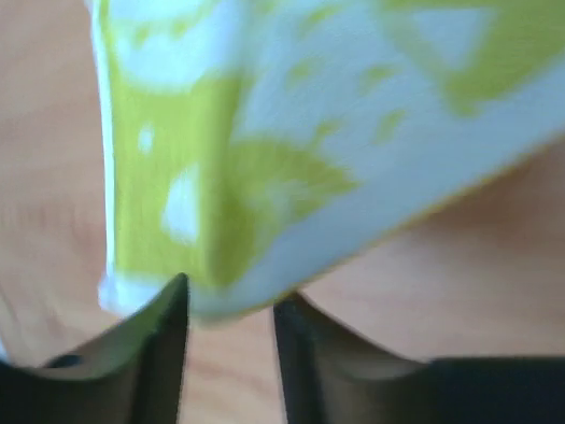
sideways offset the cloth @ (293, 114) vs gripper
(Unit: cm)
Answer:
right: 2 cm
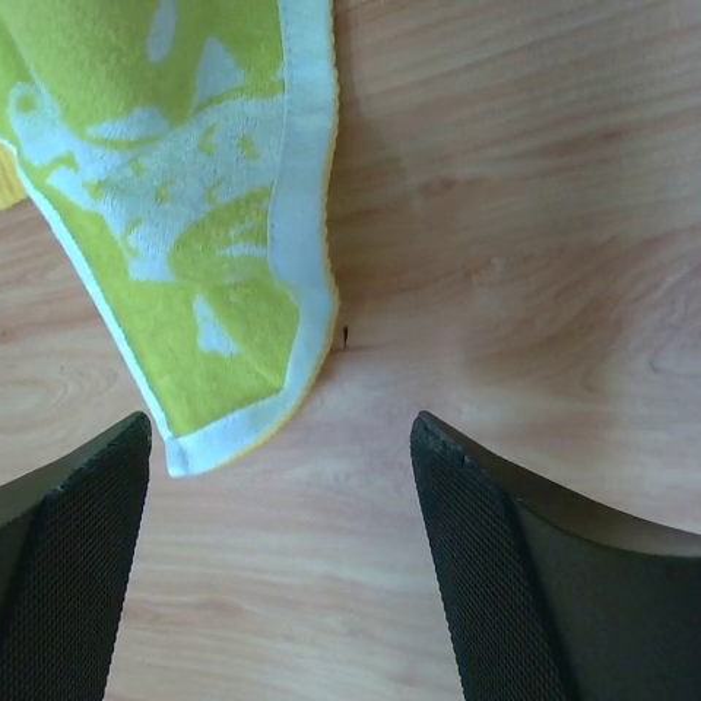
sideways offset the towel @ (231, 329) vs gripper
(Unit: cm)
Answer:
left: 2 cm
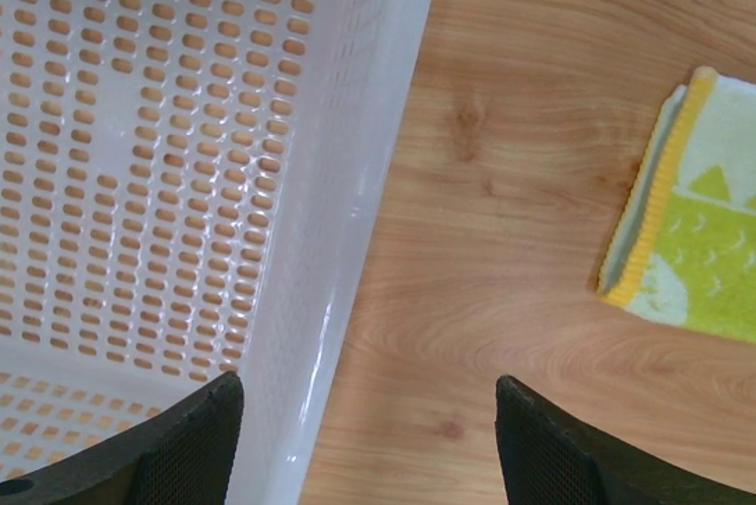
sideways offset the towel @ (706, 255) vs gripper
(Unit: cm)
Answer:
right: 18 cm
